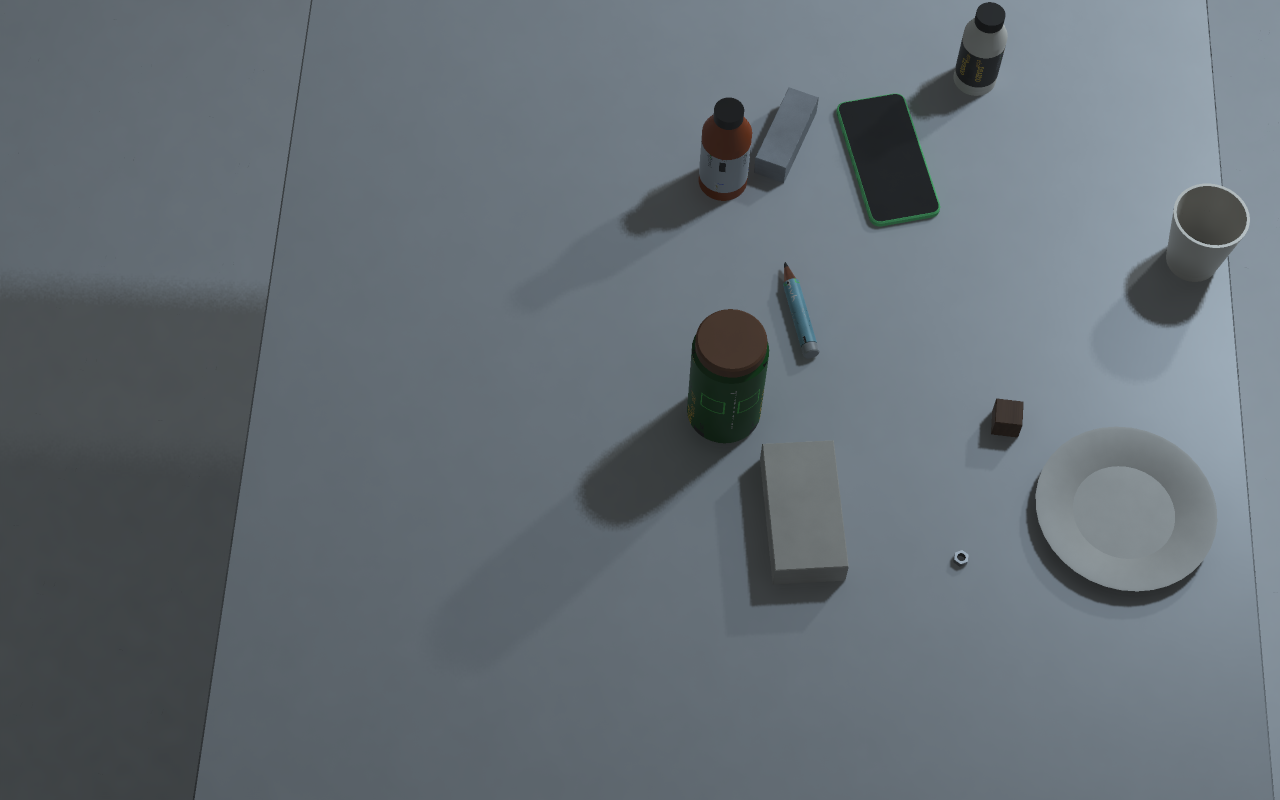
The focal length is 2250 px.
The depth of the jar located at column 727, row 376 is 6.8 ft.
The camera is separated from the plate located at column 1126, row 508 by 7.1 ft.
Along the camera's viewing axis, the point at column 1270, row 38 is 11.3 ft out.
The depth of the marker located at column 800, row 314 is 7.4 ft.
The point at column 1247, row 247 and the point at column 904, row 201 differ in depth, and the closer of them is the point at column 904, row 201.
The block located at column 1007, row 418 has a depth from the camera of 7.2 ft.
